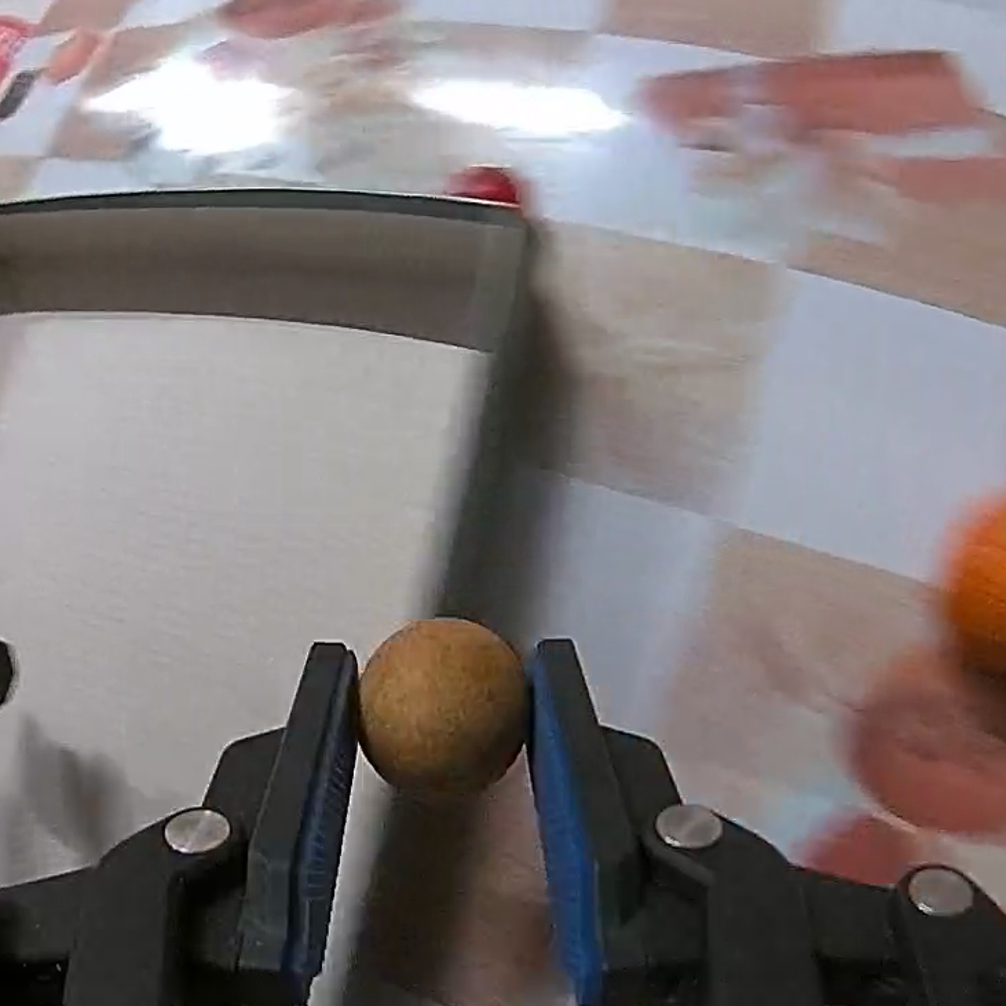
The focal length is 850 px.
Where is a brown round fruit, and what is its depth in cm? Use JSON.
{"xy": [445, 683], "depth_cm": 11.0}
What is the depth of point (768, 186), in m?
0.192
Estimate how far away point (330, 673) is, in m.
0.112
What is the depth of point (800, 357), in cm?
18.0
